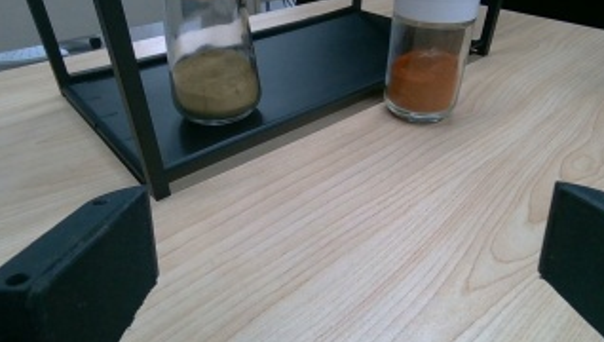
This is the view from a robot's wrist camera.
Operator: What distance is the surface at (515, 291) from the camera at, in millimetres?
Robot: 210 millimetres
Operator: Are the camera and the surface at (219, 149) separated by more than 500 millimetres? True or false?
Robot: False
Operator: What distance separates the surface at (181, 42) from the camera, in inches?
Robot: 11.6 inches
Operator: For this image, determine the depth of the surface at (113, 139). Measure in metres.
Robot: 0.315 metres
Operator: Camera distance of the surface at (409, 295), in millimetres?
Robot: 208 millimetres
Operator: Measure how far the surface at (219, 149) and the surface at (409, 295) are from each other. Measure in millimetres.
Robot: 162 millimetres
